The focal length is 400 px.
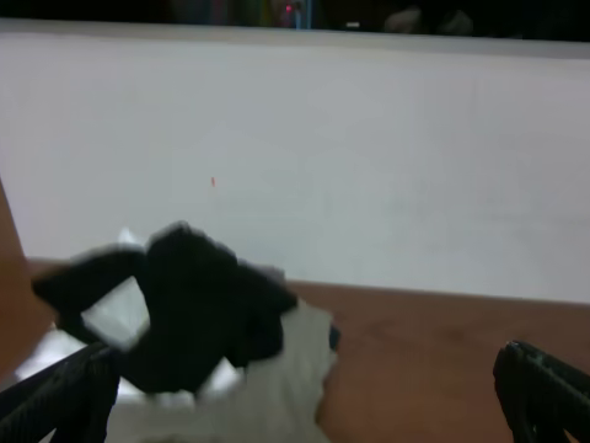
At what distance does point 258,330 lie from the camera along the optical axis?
395mm

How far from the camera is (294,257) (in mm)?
655

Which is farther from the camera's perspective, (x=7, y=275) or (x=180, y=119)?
(x=7, y=275)

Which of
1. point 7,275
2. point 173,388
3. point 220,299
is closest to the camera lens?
point 173,388

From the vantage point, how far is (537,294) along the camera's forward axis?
2.056 ft

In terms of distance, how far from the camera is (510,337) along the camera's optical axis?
0.55 m

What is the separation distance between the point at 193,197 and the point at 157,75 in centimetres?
18.2

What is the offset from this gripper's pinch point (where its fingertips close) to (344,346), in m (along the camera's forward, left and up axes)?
(0.433, -0.064, -0.132)

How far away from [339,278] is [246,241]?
16.5cm

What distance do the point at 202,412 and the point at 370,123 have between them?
40.9 cm

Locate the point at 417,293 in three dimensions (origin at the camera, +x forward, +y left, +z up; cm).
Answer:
(64.0, -19.9, -11.6)

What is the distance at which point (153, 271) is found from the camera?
1.338 ft

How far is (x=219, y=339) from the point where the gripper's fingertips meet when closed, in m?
0.29

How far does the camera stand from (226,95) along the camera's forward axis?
1.834ft

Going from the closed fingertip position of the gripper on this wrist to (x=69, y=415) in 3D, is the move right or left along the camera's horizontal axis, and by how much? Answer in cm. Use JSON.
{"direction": "left", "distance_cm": 4.7}

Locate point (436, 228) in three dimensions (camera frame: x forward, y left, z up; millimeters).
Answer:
(600, -216, -10)

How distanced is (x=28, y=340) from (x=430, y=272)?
1.879ft

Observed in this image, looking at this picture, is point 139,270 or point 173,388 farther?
point 139,270

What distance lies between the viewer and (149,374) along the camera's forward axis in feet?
1.11

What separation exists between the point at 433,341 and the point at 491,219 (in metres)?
0.20

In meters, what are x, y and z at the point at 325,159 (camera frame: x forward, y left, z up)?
(0.579, -0.044, 0.090)

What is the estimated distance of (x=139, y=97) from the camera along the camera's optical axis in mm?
575

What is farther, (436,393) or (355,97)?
(355,97)

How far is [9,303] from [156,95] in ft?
1.20

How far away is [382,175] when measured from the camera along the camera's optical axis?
577mm

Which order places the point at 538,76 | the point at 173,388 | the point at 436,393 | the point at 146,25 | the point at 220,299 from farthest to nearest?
the point at 146,25 > the point at 538,76 > the point at 436,393 > the point at 220,299 > the point at 173,388

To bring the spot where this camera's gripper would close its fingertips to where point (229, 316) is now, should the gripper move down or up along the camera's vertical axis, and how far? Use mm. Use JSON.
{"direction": "down", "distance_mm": 58}
